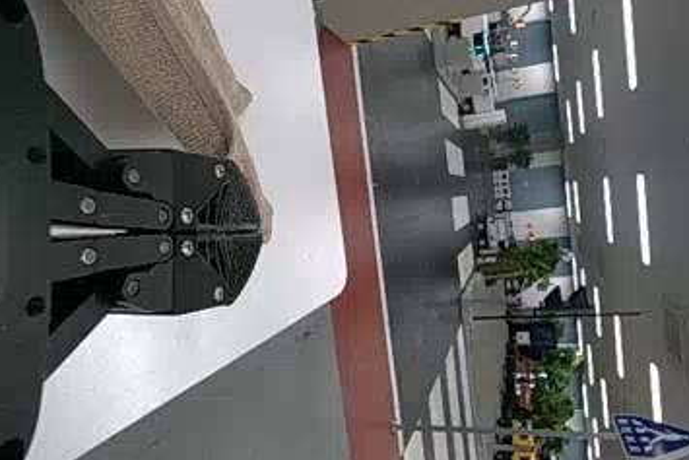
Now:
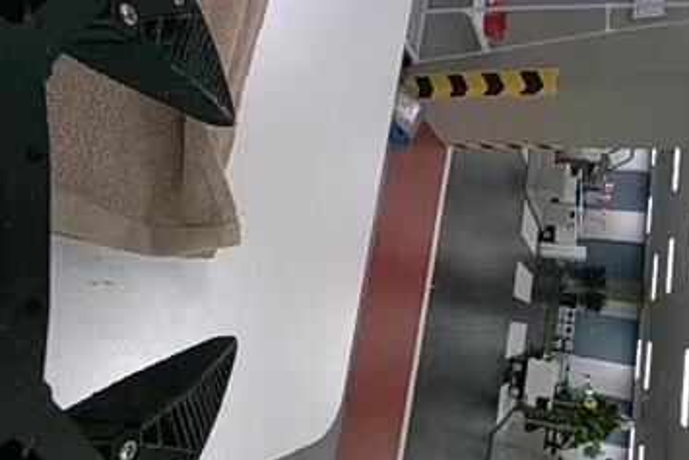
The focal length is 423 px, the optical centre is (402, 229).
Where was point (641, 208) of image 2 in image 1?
[547, 58]
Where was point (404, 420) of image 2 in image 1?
[382, 305]
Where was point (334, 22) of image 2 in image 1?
out of view
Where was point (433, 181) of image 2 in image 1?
[347, 84]
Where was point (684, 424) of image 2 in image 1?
[610, 241]
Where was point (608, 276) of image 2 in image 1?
[529, 132]
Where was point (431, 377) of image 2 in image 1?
[395, 264]
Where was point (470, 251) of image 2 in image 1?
[399, 143]
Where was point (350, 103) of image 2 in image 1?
[290, 57]
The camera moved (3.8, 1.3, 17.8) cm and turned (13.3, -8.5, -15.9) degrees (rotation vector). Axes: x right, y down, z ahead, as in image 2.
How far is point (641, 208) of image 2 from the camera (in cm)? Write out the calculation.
Match in image 1: (547, 58)
Lens distortion: small
Without the rotation = (547, 58) rotated by (-13.3, 8.5, 15.9) degrees = (640, 210)
Shift in y = 210 - 208 = 2 px, too small to triangulate
Depth by eye ≈ 1355.9 cm
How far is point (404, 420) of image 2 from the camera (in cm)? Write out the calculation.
Match in image 1: (382, 305)
Lens distortion: small
Without the rotation = (382, 305) rotated by (-13.3, 8.5, 15.9) degrees = (409, 411)
Shift in y = 411 - 420 = -9 px, too small to triangulate
Depth by eye ≈ 292.0 cm
